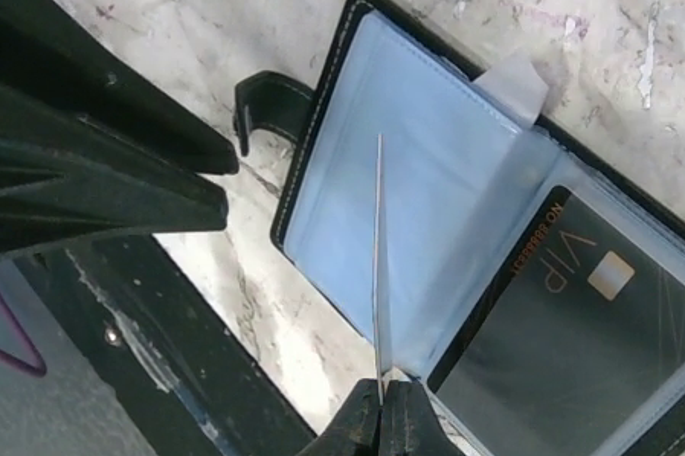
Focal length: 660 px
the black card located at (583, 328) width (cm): 5.3
